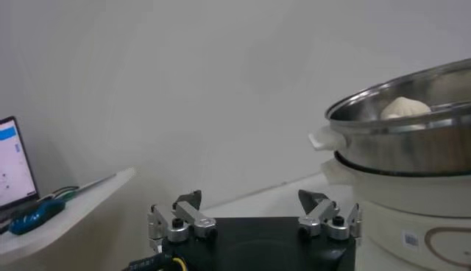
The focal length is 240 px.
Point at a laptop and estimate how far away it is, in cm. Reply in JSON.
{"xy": [18, 189], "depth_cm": 65.5}
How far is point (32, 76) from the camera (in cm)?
68.9
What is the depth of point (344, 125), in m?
0.33
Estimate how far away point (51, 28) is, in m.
0.66
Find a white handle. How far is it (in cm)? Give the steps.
Position in the image: (327, 141)
Opposite edges: (313, 147), (339, 134)
Apparent span = sqrt((339 - 313)^2 + (147 - 134)^2) = 29 px
Real span ≈ 4.3 cm
Distance = focal length * real span / apparent span = 240 * 4.3 / 29 = 35.6 cm
